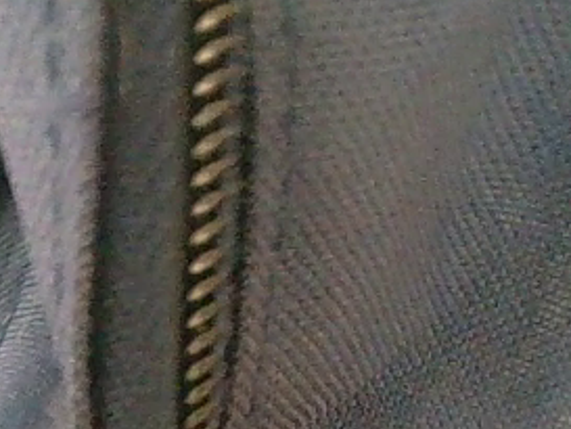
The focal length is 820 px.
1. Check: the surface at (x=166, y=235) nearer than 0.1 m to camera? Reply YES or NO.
YES
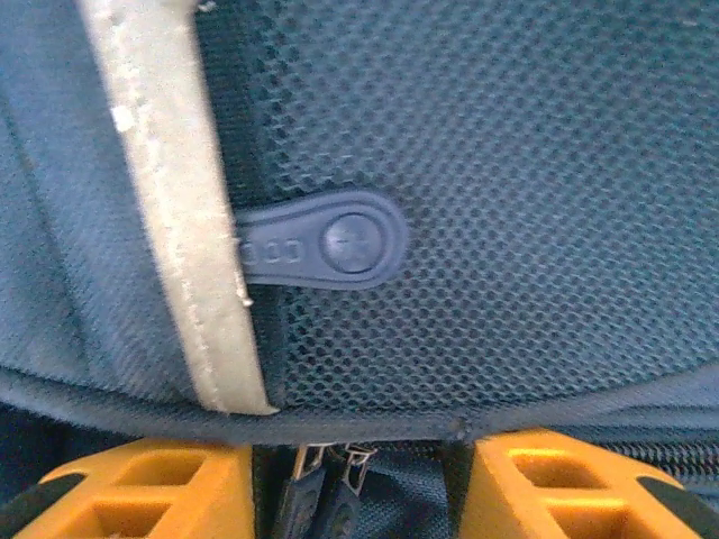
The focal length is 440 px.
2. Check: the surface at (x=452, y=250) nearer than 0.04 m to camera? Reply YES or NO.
NO
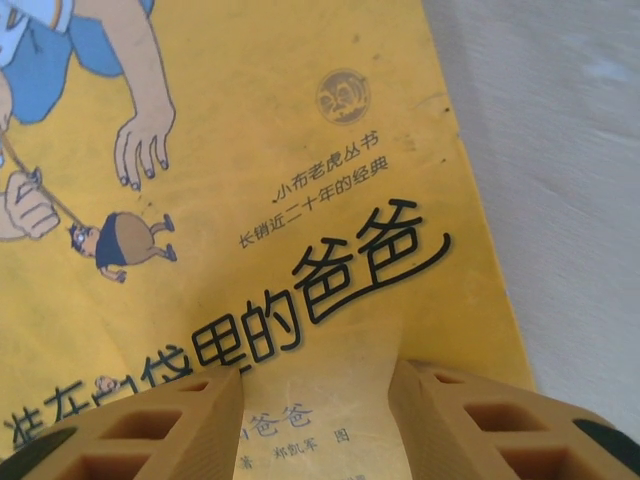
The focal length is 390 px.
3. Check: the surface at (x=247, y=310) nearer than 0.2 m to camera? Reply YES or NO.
YES
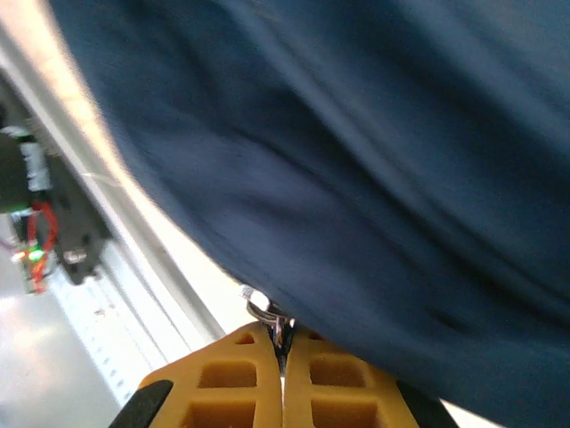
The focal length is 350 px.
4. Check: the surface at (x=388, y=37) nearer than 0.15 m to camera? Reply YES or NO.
YES
